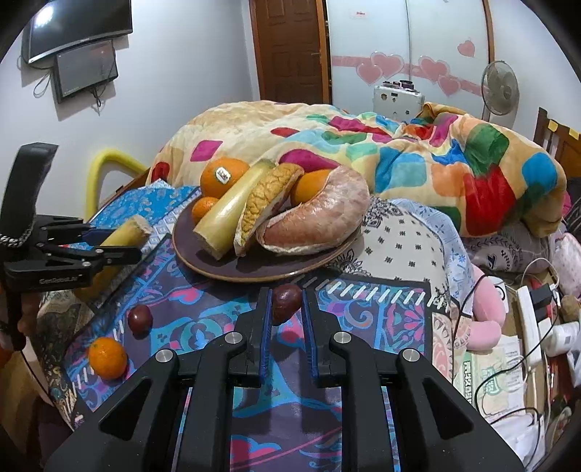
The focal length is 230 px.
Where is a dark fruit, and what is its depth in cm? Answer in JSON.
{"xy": [286, 302], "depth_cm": 11.5}
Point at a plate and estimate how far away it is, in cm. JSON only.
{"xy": [254, 271], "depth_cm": 17.3}
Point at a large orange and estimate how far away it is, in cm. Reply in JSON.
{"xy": [222, 178], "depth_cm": 22.2}
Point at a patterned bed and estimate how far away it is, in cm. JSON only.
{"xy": [381, 316], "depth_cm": 14.4}
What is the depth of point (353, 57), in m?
1.32
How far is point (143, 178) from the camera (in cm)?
68.0
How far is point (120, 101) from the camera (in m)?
0.89
